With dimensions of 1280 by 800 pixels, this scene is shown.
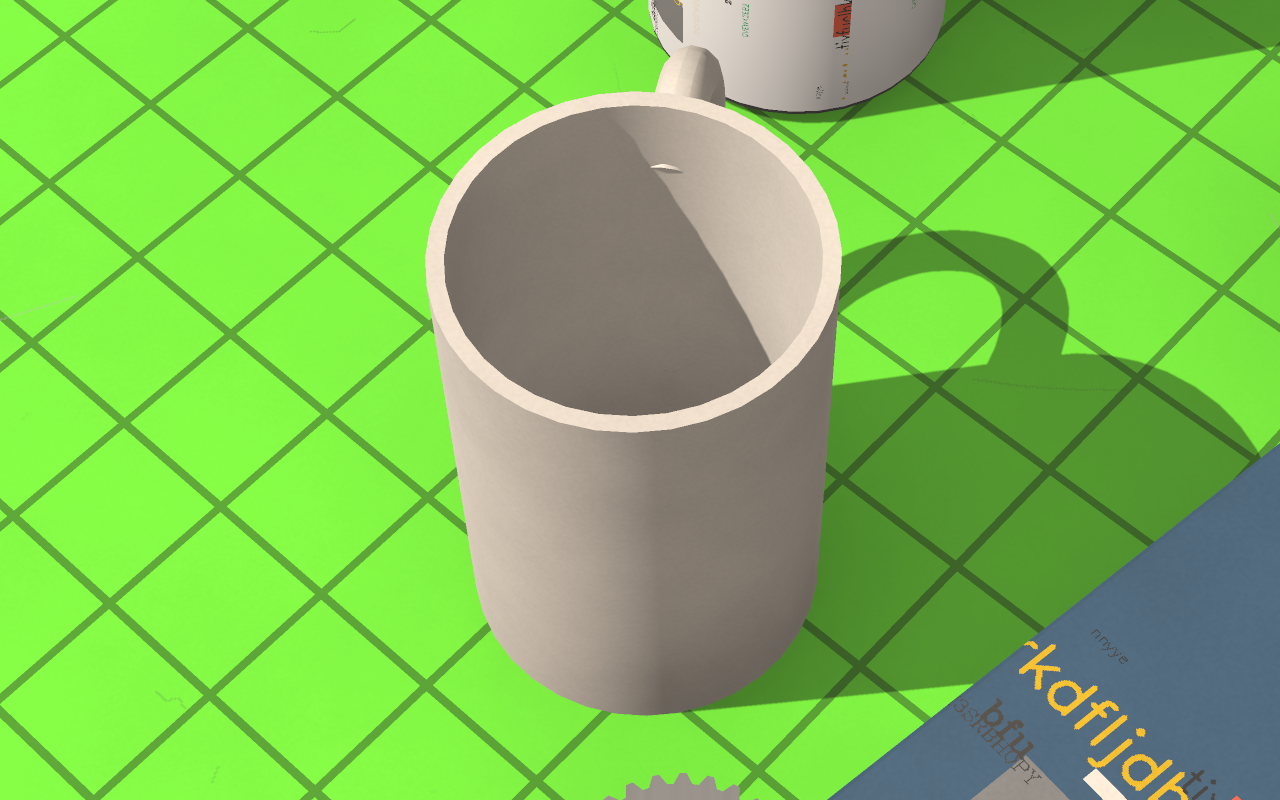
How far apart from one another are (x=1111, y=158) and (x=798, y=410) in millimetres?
164

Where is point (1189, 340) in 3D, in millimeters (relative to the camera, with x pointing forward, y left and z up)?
(519, -113, 12)

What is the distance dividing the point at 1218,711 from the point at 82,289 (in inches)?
10.42

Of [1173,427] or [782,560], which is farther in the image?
[1173,427]

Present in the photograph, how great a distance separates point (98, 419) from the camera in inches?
20.25

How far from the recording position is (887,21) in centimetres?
52.9

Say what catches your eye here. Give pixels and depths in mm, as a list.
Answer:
- mug (638, 317): 478 mm

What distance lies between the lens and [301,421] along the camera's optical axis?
0.513m

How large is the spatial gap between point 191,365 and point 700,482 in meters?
0.155

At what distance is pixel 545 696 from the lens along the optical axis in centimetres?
47.9

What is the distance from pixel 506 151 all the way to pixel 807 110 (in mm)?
140

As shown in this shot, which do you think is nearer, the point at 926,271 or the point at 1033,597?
the point at 1033,597

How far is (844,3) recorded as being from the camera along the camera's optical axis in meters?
0.518

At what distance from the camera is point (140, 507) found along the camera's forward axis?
1.651 ft

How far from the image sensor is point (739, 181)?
43.2 cm

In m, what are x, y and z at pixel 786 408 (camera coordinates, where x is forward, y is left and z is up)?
(0.404, -0.023, -0.001)

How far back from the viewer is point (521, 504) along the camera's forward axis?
421 mm

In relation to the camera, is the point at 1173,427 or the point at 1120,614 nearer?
the point at 1120,614
